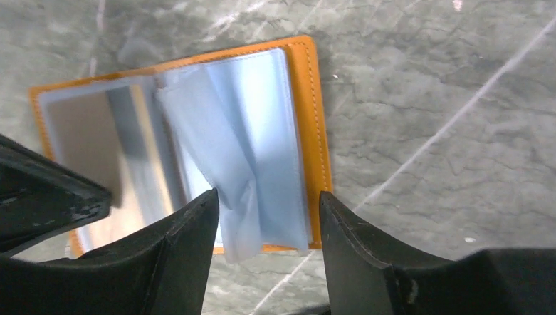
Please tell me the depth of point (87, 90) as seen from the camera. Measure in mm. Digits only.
158
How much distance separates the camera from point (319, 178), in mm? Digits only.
152
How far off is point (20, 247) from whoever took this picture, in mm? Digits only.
127
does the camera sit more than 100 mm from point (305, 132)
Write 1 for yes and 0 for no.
1
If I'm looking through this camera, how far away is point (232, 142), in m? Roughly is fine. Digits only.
0.15
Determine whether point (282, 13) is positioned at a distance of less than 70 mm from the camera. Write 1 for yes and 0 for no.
0
